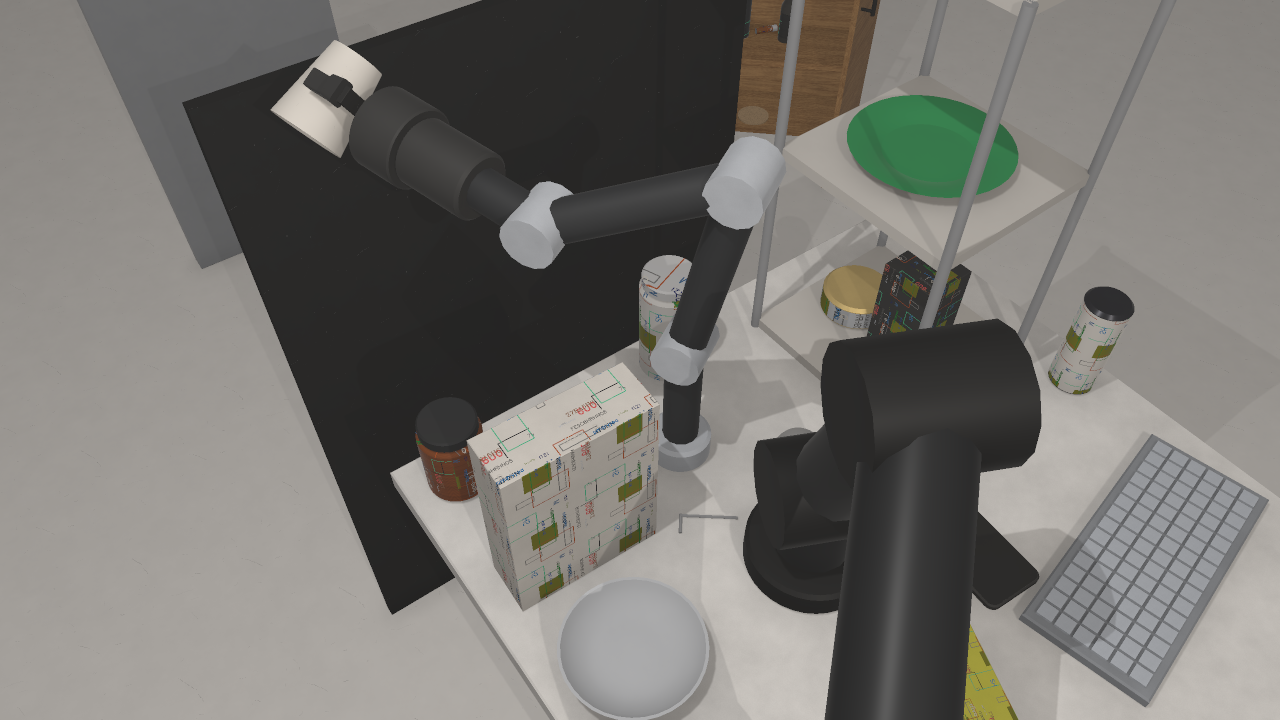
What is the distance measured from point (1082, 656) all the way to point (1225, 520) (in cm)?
24.2

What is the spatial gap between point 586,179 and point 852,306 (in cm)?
49.4

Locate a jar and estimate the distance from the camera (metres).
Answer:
[448, 447], 0.984 metres

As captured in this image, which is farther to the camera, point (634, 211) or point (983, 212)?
point (983, 212)

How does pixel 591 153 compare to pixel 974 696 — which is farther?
pixel 591 153

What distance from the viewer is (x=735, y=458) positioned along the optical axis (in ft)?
3.604

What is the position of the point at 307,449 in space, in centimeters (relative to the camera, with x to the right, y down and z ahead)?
(-74.1, 19.9, 218.7)

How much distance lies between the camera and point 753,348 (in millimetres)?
1207

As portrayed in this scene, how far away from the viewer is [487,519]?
921 millimetres

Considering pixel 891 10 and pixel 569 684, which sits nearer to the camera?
pixel 569 684

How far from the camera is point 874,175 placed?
3.190ft

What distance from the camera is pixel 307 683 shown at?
1.834 metres

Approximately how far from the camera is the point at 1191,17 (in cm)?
341.0

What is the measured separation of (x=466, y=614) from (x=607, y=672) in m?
1.063

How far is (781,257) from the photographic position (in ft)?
8.539

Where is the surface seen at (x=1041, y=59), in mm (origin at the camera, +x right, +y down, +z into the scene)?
(1322, -989, 3233)

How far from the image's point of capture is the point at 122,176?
2818mm

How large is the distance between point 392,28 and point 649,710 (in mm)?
2973

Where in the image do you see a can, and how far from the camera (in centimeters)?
(850, 295), 120.0 centimeters
